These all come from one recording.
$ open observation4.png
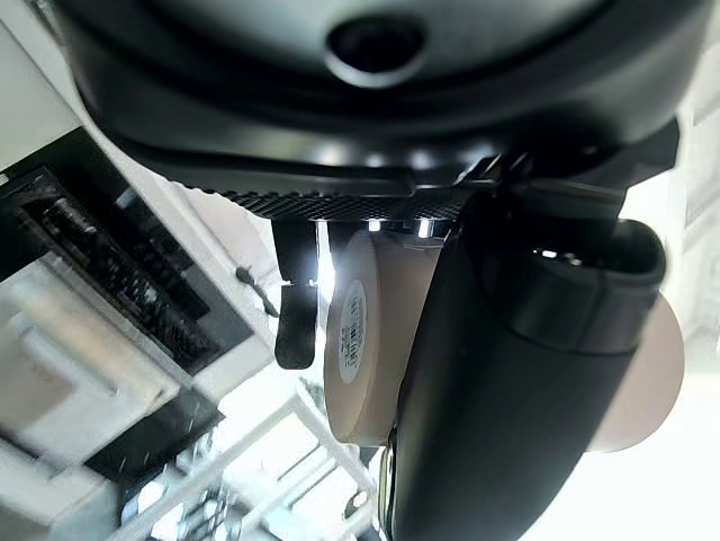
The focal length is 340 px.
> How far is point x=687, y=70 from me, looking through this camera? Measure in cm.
about 4.5 centimetres
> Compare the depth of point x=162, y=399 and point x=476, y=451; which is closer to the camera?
point x=476, y=451
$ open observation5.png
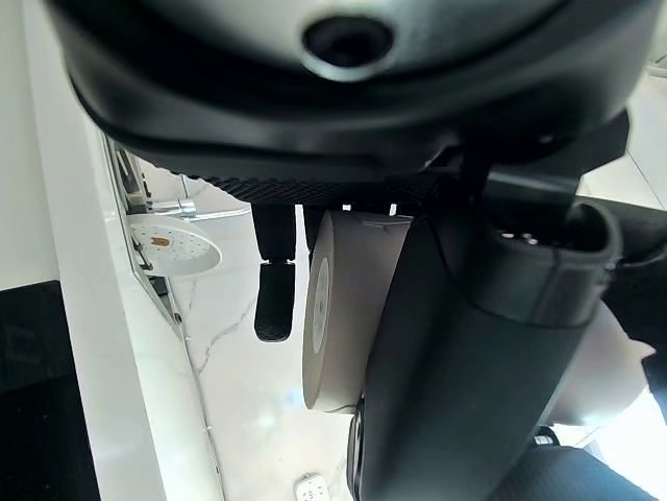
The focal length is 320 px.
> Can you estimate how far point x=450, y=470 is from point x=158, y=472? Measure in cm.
about 25.1 centimetres
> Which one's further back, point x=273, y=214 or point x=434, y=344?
point x=273, y=214
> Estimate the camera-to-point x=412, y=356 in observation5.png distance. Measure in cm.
about 6.7 centimetres
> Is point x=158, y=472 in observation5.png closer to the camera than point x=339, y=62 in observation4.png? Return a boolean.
false
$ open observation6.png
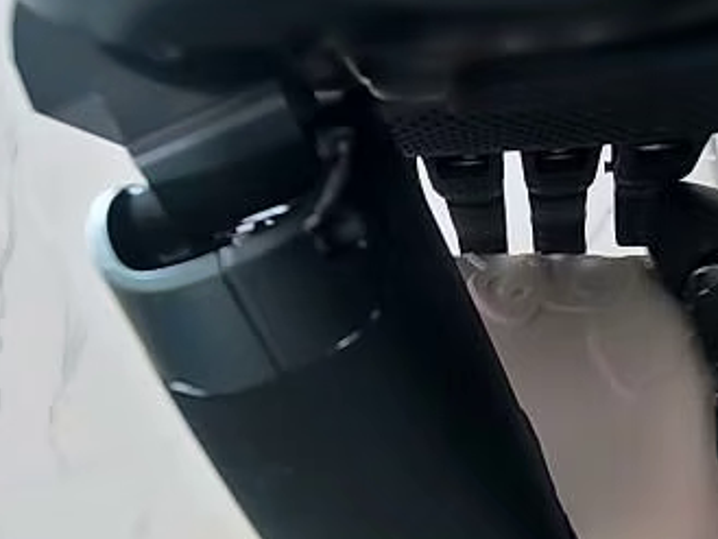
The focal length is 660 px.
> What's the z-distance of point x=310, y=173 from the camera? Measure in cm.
about 6.5 centimetres
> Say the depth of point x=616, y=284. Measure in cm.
about 10.6 centimetres
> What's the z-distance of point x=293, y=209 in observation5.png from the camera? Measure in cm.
about 13.6 centimetres
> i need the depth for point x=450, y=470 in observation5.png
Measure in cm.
about 7.3 centimetres
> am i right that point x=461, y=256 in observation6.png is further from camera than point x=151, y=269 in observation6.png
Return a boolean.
true
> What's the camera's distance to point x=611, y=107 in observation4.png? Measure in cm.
about 4.6 centimetres
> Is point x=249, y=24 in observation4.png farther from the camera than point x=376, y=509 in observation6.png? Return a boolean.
false
